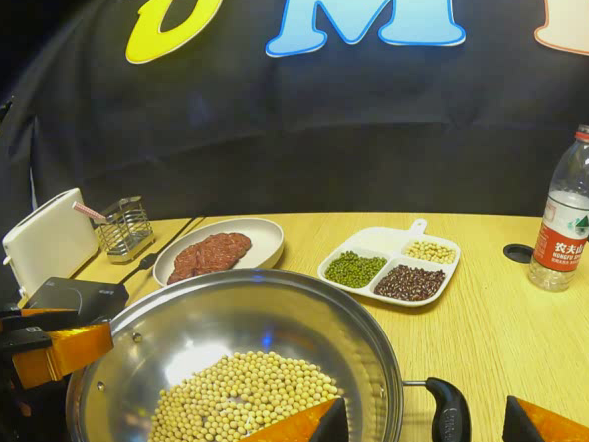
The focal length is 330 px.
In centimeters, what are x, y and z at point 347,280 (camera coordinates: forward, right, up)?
(37.7, 6.3, -8.1)

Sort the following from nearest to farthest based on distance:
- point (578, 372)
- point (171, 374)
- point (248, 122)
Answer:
point (578, 372) < point (171, 374) < point (248, 122)

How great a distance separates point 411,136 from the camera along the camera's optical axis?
531 mm

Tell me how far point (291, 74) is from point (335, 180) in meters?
0.255

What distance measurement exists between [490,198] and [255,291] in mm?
472

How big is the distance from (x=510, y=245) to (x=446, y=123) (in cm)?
27.0

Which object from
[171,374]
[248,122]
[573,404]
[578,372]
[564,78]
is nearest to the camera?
[573,404]

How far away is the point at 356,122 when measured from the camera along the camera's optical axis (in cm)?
55.4

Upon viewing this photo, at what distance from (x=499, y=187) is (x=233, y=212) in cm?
55.7

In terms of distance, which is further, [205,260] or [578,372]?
[205,260]

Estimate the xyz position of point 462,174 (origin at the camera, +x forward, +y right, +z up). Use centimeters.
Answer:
(52.0, 29.6, 10.6)

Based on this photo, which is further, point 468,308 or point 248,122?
point 248,122

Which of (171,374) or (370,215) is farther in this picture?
(370,215)

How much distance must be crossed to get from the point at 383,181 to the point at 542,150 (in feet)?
1.021

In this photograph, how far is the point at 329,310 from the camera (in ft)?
0.809

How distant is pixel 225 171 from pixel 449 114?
46.1cm

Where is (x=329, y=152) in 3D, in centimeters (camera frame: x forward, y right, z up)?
(59.1, 5.9, 14.4)

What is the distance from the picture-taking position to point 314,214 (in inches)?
24.99

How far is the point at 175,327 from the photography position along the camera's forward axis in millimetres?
304

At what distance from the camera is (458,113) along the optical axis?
1.588ft

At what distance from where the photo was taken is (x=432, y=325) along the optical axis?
11.17 inches

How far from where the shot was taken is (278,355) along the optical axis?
0.277m

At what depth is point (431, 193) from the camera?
55.5 cm
